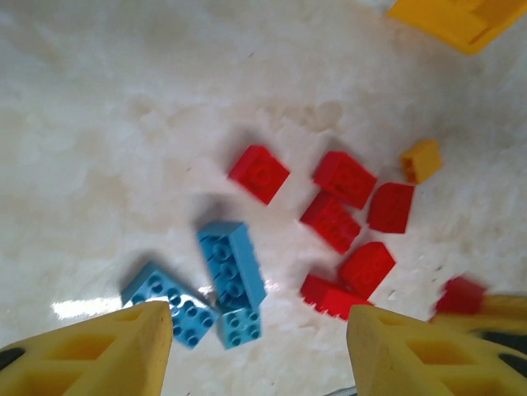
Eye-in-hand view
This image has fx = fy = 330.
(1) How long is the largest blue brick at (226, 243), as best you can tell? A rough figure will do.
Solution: 7 centimetres
